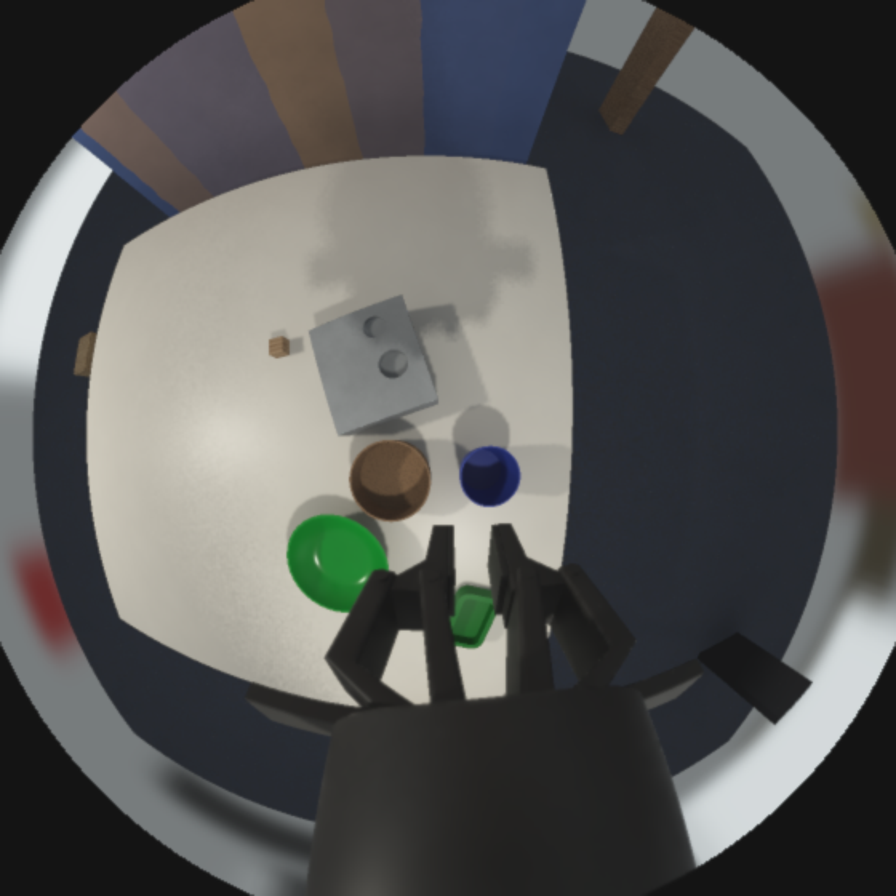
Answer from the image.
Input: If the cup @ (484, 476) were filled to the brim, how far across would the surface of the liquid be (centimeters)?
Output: 5
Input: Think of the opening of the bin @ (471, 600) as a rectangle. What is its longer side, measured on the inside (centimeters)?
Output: 6
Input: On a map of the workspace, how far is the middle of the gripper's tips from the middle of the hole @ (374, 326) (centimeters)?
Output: 17
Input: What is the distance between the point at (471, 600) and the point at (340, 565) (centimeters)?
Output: 16
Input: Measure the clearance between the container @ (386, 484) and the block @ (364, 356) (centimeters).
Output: 2
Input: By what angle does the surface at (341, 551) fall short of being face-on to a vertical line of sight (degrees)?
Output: 0
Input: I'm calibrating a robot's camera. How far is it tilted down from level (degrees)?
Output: 87
